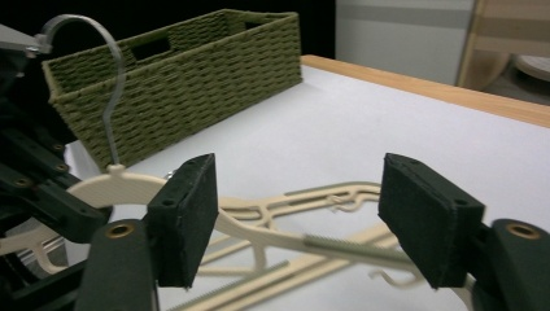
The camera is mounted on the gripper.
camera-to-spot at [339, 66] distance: 604 millimetres
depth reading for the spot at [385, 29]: 1469 millimetres
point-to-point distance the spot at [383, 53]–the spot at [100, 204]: 1658 millimetres
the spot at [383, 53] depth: 1546 millimetres
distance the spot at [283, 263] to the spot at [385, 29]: 1555 millimetres
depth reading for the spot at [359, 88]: 481 millimetres
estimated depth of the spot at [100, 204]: 164 millimetres
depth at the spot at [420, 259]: 85 millimetres
